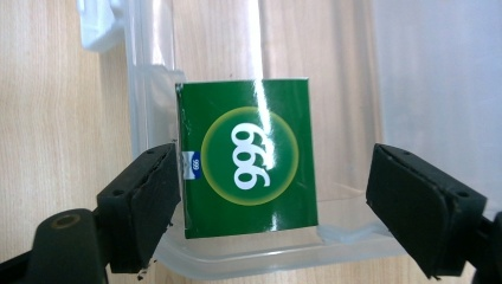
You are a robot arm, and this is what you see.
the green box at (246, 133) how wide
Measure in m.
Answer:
The green box at (246, 133): about 0.071 m.
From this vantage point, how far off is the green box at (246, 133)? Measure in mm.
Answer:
Close to 142 mm.
